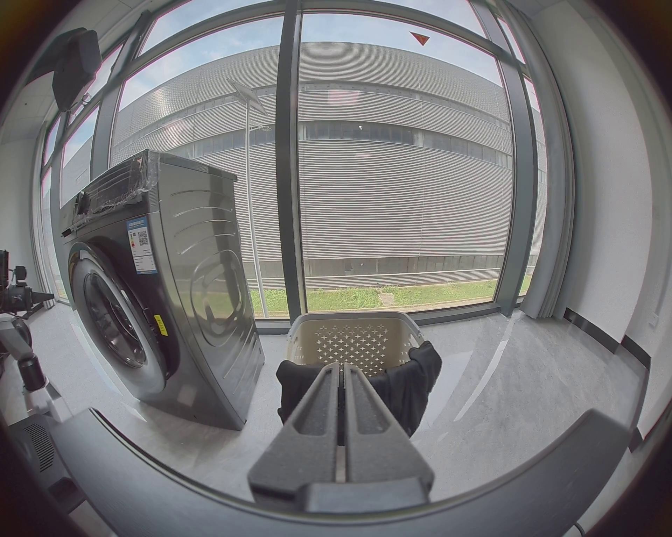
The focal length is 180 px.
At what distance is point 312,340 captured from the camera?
0.610m

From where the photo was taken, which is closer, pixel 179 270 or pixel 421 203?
pixel 179 270

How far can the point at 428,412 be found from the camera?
519mm

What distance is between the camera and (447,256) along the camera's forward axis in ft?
3.300

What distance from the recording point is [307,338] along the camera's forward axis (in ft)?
1.951

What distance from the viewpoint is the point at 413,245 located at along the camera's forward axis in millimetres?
969

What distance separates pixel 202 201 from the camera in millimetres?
383

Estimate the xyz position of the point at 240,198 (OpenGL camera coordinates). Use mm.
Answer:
(-485, 353, -815)

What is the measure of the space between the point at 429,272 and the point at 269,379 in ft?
3.391

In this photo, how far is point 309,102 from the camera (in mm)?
685

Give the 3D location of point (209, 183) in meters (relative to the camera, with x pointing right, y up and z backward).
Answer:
(-0.347, 0.235, -0.405)

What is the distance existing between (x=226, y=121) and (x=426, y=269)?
138.6 cm

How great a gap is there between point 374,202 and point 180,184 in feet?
2.629

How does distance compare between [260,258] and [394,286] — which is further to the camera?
[394,286]

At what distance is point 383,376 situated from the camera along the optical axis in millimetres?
373

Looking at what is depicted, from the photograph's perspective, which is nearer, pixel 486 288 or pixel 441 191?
pixel 441 191

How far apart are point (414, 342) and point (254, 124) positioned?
114.7 cm
